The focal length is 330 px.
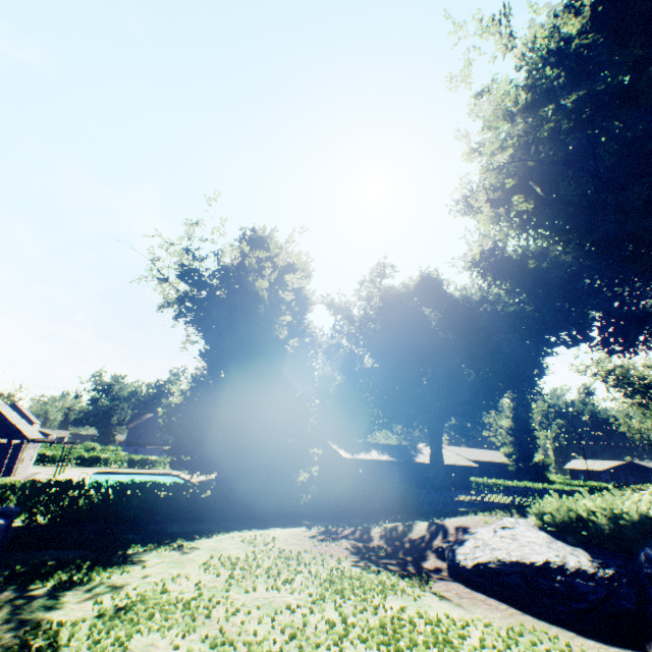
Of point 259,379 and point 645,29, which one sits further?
point 259,379

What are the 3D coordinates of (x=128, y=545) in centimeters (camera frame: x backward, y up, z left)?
(-944, -636, 571)

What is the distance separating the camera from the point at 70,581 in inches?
254

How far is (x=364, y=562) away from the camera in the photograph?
9.02m

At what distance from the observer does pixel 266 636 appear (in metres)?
5.01

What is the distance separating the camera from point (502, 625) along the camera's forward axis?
598 cm

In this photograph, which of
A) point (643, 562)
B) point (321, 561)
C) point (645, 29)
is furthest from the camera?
point (645, 29)

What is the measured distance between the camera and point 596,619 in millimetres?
6039

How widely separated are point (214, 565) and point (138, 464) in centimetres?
5255

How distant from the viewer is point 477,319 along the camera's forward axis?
113ft

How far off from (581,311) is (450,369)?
15212mm

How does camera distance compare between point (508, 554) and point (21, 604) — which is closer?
point (21, 604)

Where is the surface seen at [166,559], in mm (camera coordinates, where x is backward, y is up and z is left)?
(-8250, -5917, 4035)

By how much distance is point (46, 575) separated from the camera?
21.5 ft

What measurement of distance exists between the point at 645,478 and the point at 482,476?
47089 millimetres

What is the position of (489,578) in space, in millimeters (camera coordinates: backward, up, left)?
(-7598, -5876, -3811)

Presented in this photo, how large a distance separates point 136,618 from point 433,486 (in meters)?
38.5

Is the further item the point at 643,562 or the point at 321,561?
the point at 321,561

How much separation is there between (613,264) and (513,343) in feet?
29.7

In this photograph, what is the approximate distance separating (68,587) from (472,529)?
392 inches

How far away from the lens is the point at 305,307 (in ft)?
104

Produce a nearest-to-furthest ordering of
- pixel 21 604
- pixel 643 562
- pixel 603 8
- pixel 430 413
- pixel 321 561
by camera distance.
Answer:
pixel 21 604
pixel 643 562
pixel 321 561
pixel 603 8
pixel 430 413

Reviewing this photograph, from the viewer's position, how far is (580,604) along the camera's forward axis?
6.15 m
